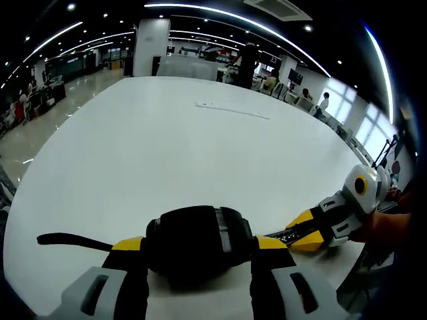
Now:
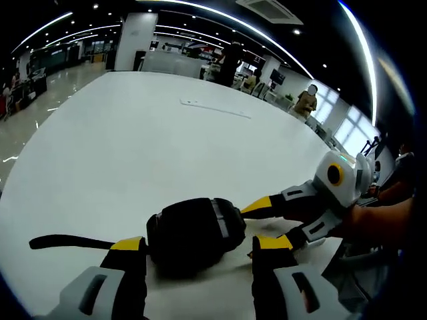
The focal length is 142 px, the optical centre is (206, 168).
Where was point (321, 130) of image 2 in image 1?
[342, 130]
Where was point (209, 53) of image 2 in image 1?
[226, 56]
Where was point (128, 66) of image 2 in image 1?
[146, 71]
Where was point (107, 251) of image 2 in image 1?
[108, 252]
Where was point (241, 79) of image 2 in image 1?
[260, 81]
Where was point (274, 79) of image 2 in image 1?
[292, 79]
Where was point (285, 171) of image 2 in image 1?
[306, 175]
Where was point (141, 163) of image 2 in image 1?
[152, 167]
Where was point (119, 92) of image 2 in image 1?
[134, 97]
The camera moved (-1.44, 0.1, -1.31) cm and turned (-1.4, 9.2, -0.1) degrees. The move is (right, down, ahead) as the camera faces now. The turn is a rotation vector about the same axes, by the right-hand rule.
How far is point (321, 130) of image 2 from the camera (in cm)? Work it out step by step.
Same point in image 1: (342, 130)
Lens distortion: too large to triangulate
Estimated depth ≈ 311.9 cm
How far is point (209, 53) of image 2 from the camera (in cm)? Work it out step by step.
Same point in image 1: (226, 56)
Lens distortion: too large to triangulate
Estimated depth ≈ 455.4 cm
